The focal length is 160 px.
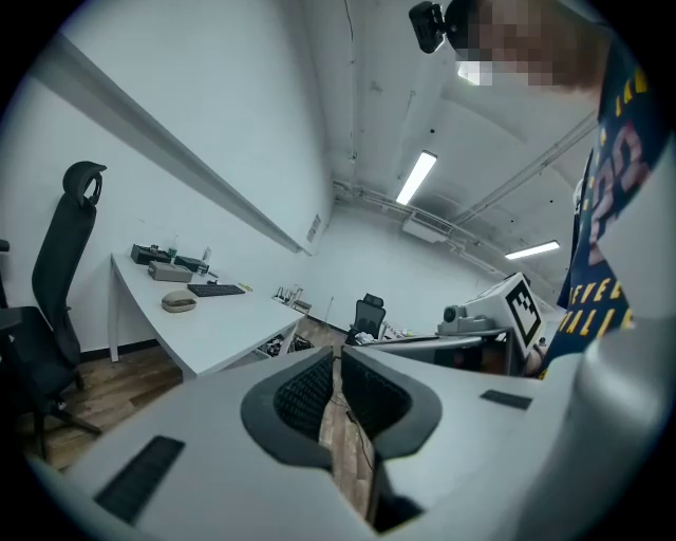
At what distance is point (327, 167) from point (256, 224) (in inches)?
70.22

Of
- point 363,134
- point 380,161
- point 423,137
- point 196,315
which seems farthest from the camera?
point 380,161

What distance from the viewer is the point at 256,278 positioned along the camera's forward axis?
83.88 inches

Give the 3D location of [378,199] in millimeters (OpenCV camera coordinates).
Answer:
(901, -1529, 3227)

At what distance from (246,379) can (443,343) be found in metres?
0.132

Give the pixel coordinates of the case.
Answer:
(179,304)

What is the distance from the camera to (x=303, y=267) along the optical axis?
370.1cm

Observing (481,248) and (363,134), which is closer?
(363,134)

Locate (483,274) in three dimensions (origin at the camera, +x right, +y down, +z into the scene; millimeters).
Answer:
(3976, 124, 3442)

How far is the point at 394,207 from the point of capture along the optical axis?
10.594 ft

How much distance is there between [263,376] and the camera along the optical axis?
6.7cm

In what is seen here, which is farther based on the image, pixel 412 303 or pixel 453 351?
pixel 412 303

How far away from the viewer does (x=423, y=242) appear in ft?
12.082

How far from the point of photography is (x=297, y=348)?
6.354 feet

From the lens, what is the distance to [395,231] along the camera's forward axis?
3776mm

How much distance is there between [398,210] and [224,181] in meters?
3.234

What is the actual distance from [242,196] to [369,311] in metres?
2.206

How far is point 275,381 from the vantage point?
0.064 m
